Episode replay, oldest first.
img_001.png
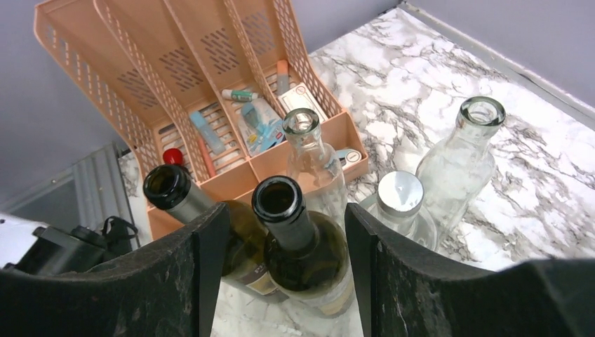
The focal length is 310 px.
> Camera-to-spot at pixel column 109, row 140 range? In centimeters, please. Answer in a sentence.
The distance between the lens and the spot at pixel column 109, row 140 is 63.5 centimetres.
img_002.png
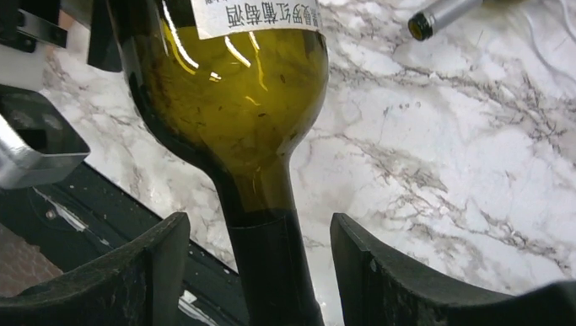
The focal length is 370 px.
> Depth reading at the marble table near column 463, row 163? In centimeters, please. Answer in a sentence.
The camera is separated from the marble table near column 463, row 163 by 40.5 centimetres.
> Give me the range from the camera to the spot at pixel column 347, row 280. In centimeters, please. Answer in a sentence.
Relative to the camera, the spot at pixel column 347, row 280 sits at a depth of 12.2 centimetres.
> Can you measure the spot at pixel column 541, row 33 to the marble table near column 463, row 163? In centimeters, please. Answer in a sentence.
A string stretched from the spot at pixel column 541, row 33 to the marble table near column 463, row 163 would measure 16.7 centimetres.
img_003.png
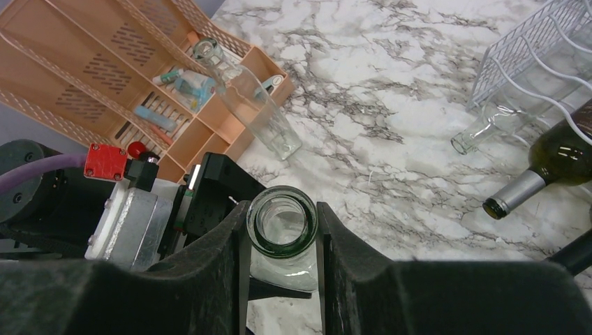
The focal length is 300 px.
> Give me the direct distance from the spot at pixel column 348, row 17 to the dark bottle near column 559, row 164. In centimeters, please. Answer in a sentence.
A string stretched from the spot at pixel column 348, row 17 to the dark bottle near column 559, row 164 would measure 44.1 centimetres.
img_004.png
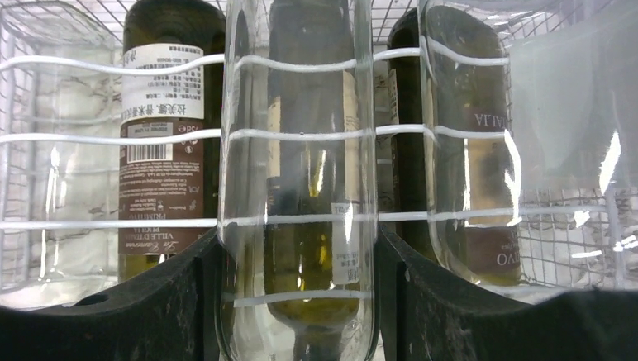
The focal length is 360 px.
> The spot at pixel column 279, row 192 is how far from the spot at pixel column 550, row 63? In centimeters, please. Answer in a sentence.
The real-world distance between the spot at pixel column 550, row 63 and the spot at pixel column 279, row 192 is approximately 15.0 centimetres.
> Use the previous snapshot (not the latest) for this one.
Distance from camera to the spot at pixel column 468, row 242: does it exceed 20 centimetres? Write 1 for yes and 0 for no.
1
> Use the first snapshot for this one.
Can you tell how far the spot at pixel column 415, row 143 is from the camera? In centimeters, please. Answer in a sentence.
Along the camera's viewing axis, the spot at pixel column 415, row 143 is 50.5 centimetres out.
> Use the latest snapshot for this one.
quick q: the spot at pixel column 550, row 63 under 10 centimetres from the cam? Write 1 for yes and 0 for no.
0
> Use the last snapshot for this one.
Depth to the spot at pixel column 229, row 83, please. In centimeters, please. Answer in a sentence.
The camera is separated from the spot at pixel column 229, row 83 by 14.4 centimetres.
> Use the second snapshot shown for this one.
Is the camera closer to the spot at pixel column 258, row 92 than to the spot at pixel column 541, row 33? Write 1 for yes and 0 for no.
1
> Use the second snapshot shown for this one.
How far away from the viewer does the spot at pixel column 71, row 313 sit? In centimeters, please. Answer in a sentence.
Seen from the camera, the spot at pixel column 71, row 313 lies at a depth of 6.1 centimetres.
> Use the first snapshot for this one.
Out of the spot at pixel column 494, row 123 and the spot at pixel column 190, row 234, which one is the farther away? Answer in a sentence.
Of the spot at pixel column 494, row 123 and the spot at pixel column 190, row 234, the more distant from the viewpoint is the spot at pixel column 494, row 123.
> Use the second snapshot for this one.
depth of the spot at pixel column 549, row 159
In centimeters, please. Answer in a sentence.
The z-distance from the camera to the spot at pixel column 549, row 159 is 39.6 centimetres.
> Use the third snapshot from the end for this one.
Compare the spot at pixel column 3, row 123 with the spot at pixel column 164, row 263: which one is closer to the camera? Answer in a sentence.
Comparing the spot at pixel column 3, row 123 with the spot at pixel column 164, row 263, the nearer to the camera is the spot at pixel column 164, row 263.
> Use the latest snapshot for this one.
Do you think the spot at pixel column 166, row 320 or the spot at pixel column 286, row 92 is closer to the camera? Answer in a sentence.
Of the spot at pixel column 166, row 320 and the spot at pixel column 286, row 92, nearest the camera position is the spot at pixel column 166, row 320.
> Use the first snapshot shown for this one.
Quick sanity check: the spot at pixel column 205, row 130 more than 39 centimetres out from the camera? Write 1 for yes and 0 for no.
1
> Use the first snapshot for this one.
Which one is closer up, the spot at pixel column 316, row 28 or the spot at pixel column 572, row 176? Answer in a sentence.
Of the spot at pixel column 316, row 28 and the spot at pixel column 572, row 176, the shallower in depth is the spot at pixel column 572, row 176.
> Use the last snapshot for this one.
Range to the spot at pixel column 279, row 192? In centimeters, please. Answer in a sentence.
Relative to the camera, the spot at pixel column 279, row 192 sits at a depth of 12.7 centimetres.
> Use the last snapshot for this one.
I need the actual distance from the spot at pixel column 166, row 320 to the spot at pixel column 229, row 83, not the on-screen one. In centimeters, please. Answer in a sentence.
Measured point to point, the spot at pixel column 166, row 320 and the spot at pixel column 229, row 83 are 9.8 centimetres apart.
